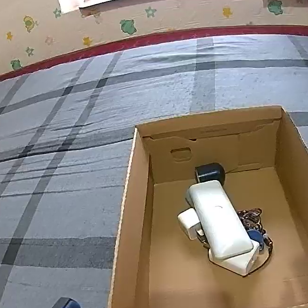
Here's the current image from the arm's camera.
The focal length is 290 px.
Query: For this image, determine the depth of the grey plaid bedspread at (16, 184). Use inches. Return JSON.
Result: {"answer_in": 22.7}
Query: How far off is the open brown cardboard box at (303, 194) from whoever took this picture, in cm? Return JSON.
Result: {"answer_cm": 32.9}
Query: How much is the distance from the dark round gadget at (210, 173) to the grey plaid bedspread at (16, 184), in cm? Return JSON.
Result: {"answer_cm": 41.0}
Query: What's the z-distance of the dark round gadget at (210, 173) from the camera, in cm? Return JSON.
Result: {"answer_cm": 42.1}
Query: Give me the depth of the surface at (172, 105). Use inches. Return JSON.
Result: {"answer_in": 26.5}
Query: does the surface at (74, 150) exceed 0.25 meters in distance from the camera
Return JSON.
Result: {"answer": true}
